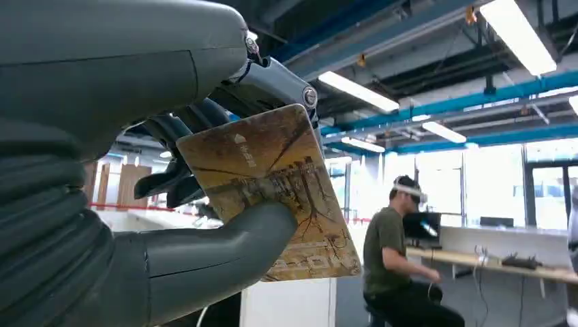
Euclidean the surface at <318, 285>–the surface at <330, 287>: 0.033 m
the surface at <318, 285> distance to camera: 0.566 m
lens-to-surface at <330, 287> distance: 0.585 m
